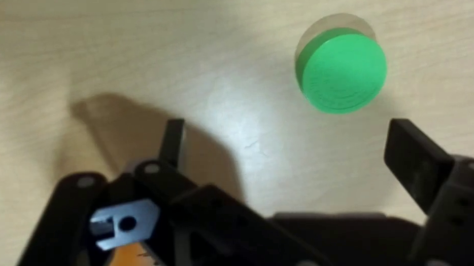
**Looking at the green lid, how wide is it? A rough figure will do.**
7 cm

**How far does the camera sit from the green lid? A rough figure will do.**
29 cm

